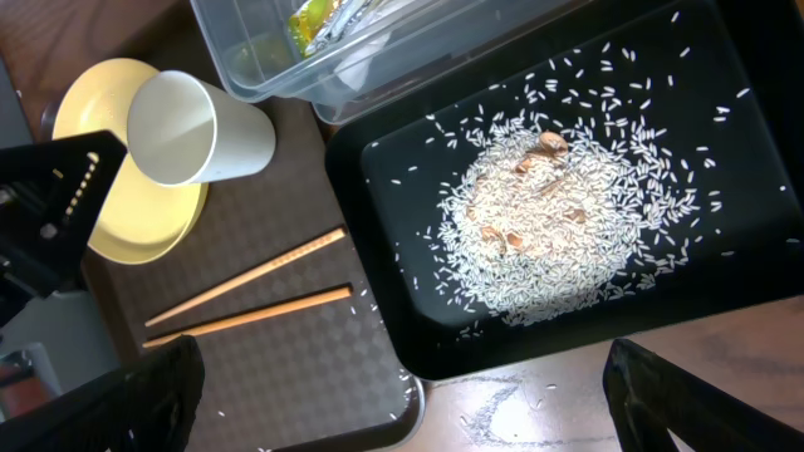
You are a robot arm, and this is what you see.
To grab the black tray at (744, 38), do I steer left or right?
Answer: right
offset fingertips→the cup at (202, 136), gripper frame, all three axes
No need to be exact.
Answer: left 14 cm, up 1 cm, forward 22 cm
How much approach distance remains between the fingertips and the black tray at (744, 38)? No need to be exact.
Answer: 19 cm
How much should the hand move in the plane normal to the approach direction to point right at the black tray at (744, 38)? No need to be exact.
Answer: right 20 cm, up 7 cm
